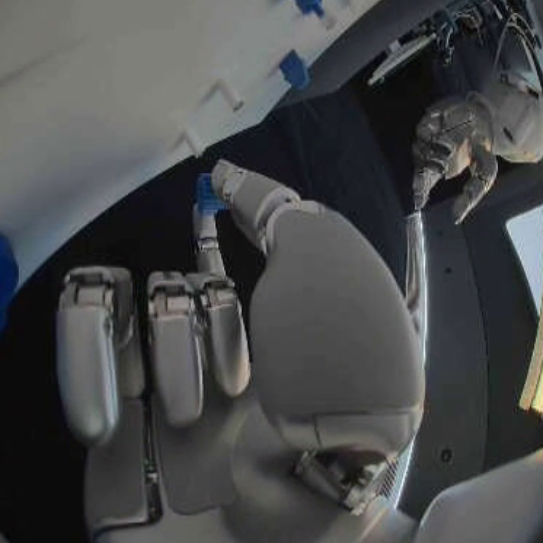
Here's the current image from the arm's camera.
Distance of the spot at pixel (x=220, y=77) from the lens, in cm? ~9.9 cm
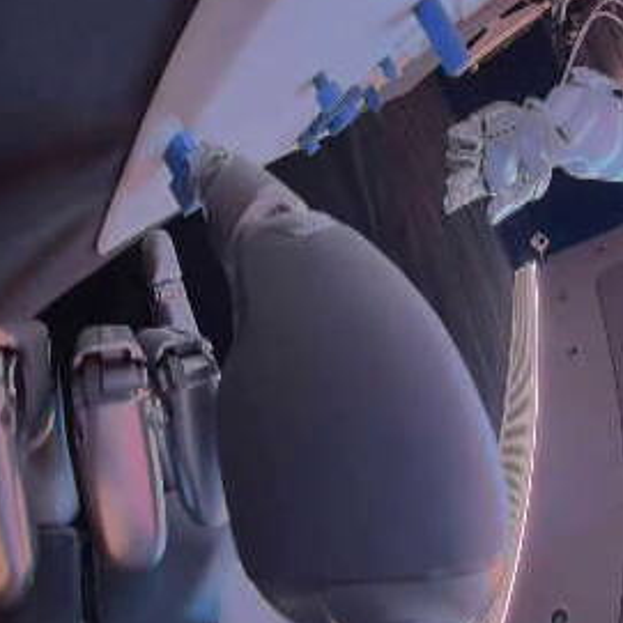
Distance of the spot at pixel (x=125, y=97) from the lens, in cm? ~7.4 cm
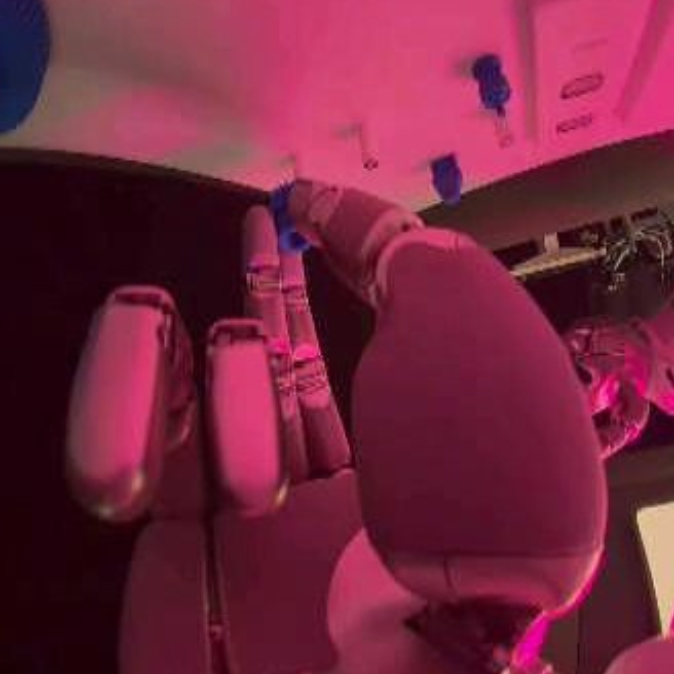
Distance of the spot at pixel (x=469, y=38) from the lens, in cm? ~7.5 cm
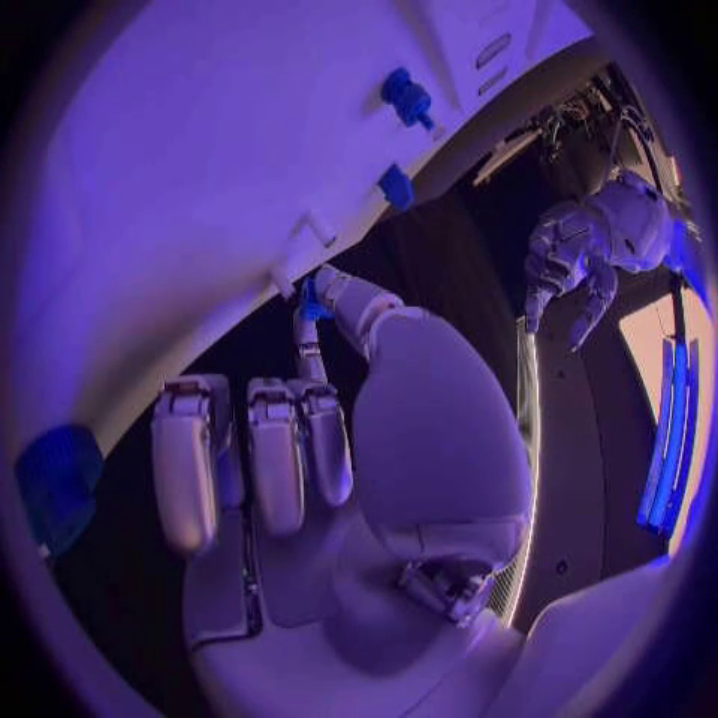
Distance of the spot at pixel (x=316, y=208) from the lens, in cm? ~10.4 cm
